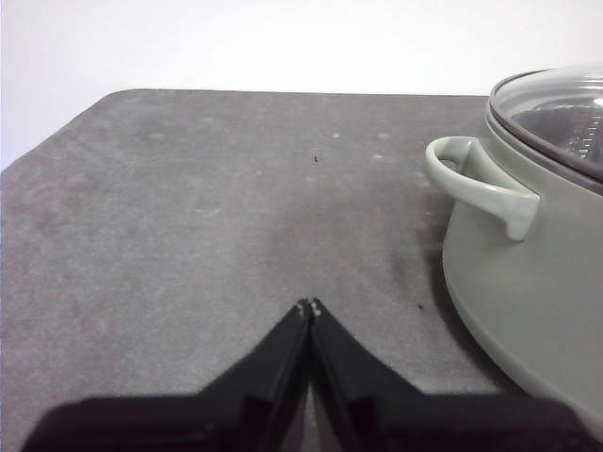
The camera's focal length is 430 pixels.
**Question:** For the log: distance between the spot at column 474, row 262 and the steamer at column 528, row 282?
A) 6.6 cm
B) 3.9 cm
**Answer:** B)

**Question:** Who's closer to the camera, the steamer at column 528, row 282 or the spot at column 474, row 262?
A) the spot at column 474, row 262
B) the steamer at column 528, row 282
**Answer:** B)

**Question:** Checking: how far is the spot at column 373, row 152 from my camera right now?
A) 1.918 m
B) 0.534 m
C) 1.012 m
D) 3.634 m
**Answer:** B)

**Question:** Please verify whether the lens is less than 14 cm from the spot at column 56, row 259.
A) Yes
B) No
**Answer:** B)

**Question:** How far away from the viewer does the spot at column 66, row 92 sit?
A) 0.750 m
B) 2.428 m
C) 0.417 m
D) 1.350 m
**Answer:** A)

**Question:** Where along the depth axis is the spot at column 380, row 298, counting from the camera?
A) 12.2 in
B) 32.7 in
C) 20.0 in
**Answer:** A)

